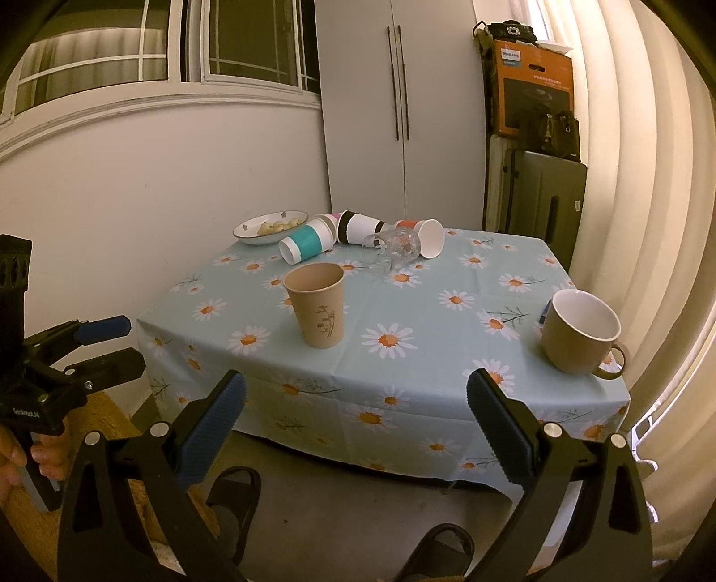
Operator: how far away is the standing brown paper cup near 316,310 from the camera in this shot
Use mm. Roughly is fine. Number only.
Robot: 294
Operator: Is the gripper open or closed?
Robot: The gripper is open.
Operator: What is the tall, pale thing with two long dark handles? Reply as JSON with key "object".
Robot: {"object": "cabinet"}
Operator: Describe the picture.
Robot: A gripper faces a table with a daisy-patterned cloth, holding several cups, a mug and a bowl, with a cabinet, stacked luggage and curtains behind it.
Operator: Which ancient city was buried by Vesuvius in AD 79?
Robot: Pompeii was buried by the eruption of Vesuvius in AD 79.
